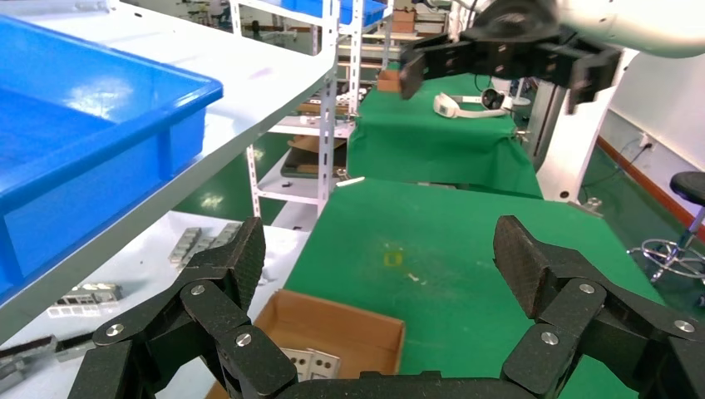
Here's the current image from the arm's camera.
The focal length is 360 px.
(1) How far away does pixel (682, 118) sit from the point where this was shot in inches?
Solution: ~99.3 inches
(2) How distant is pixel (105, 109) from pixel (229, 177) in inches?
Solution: ~88.7 inches
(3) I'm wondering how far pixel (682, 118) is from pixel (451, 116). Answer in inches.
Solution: ~89.8 inches
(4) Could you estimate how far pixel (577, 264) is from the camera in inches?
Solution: ~4.7 inches
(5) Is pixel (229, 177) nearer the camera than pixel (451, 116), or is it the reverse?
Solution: pixel (451, 116)
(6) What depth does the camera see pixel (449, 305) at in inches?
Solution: ~21.9 inches
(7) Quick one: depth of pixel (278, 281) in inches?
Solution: ~29.0 inches
